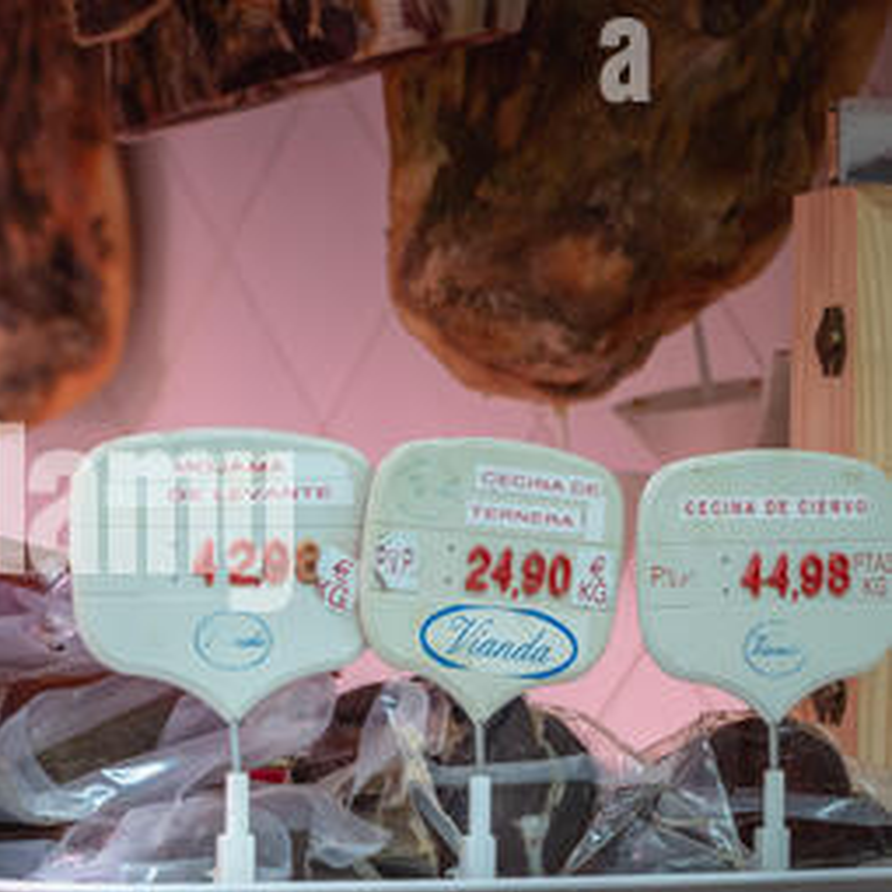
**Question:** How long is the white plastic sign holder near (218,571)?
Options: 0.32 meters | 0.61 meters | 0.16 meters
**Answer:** 0.16 meters

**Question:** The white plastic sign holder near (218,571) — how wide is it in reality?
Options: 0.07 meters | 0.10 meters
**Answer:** 0.10 meters

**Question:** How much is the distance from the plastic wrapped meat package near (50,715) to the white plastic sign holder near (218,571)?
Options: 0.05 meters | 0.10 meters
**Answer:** 0.10 meters

